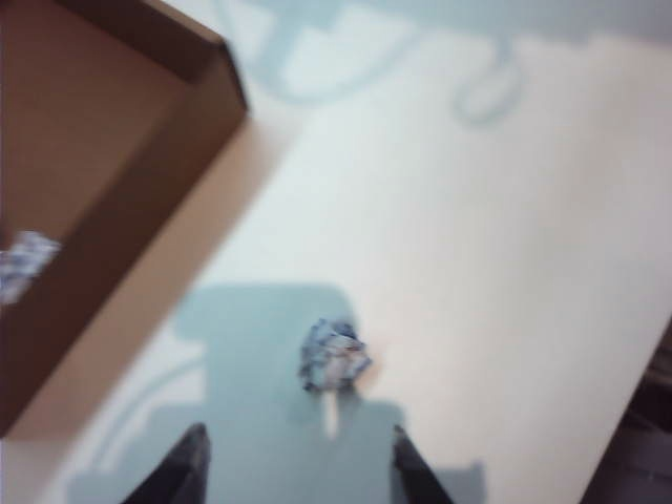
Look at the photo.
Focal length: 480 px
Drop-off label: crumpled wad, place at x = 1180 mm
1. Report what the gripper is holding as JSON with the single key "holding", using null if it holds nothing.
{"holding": null}
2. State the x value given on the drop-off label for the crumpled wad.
1180 mm
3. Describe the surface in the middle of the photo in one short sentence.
It is a pale, flat surface with bluish-green shadows cast across it.
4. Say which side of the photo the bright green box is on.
The box on the left side is brown, not bright green.
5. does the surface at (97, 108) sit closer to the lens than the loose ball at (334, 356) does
No
